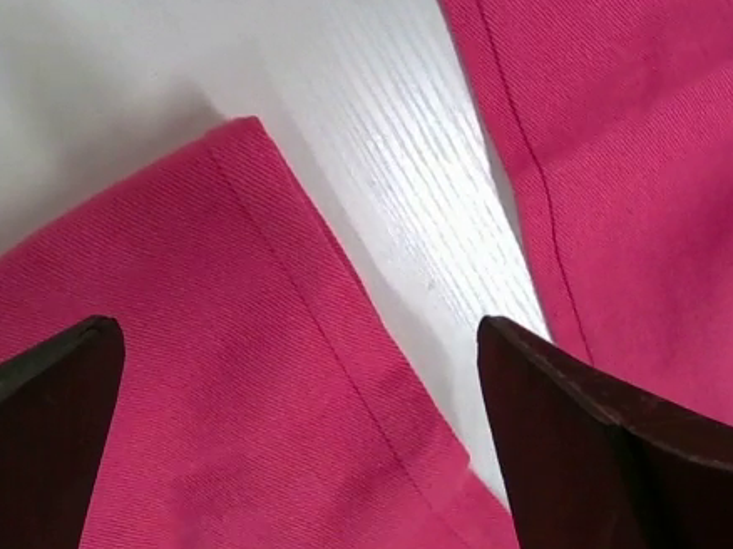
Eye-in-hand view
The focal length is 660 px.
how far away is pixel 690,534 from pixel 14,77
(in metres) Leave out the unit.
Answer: 0.206
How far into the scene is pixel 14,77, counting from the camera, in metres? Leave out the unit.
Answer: 0.191
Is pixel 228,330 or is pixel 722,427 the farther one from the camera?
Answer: pixel 228,330
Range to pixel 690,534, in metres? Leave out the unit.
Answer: 0.067
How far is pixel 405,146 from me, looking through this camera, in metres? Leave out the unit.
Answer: 0.230
